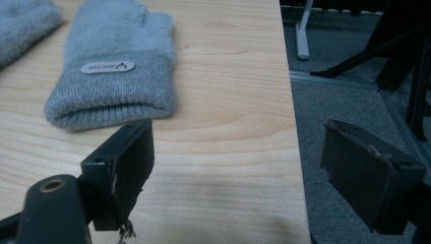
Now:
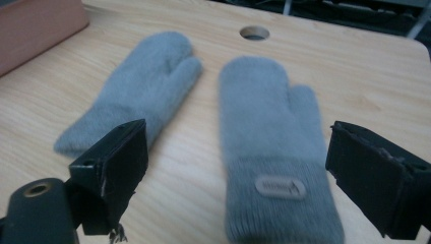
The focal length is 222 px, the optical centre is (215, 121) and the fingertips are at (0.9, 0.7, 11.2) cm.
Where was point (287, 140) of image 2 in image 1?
[125, 39]
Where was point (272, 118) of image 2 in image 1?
[114, 26]
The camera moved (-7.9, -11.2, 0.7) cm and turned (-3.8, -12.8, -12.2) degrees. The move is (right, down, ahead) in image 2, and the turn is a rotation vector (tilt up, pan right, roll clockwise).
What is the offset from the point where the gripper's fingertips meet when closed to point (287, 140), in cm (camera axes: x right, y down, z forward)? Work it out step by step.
Match in image 1: (125, 39)
Lens distortion: small
Without the rotation = (125, 39) rotated by (3.8, 12.8, 12.2) degrees = (197, 15)
Shift in y = 15 - 140 = -125 px
Pixels from centre = 15 - 121 = -106 px
Depth = (focal length × move down - pixels from centre × move ahead) / shift = (222 × (-11.2) - (-106) × 0.7) / (-125) = (-2486.4 - (-74.2)) / (-125) = -2412.2 / (-125) = 19.3 cm
Right of the camera = (x - centre x) × depth / focal length = (287 - 215) × 19.3 / 222 = 6.3 cm
Down from the camera = (y - centre y) × depth / focal length = (140 - 121) × 19.3 / 222 = 1.7 cm
Offset = (right, down, depth) - fingertips = (6.3, 1.7, 19.3) - (0.9, 0.7, 11.2) = (5.4, 1.0, 8.1) cm
Between the fingers? no
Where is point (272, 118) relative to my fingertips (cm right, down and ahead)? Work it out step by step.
Match in image 1: (114, 26)
Lens distortion: small
Without the rotation = (114, 26) rotated by (3.8, 12.8, 12.2) degrees = (189, 1)
Shift in y = 1 - 118 = -117 px
Pixels from centre = 1 - 121 = -120 px
Depth = (focal length × move down - pixels from centre × move ahead) / shift = (222 × (-11.2) - (-120) × 0.7) / (-117) = (-2486.4 - (-84)) / (-117) = -2402.4 / (-117) = 20.5 cm
Right of the camera = (x - centre x) × depth / focal length = (272 - 215) × 20.5 / 222 = 5.3 cm
Down from the camera = (y - centre y) × depth / focal length = (118 - 121) × 20.5 / 222 = -0.3 cm
Offset = (right, down, depth) - fingertips = (5.3, -0.3, 20.5) - (0.9, 0.7, 11.2) = (4.4, -1.0, 9.3) cm
Between the fingers? no
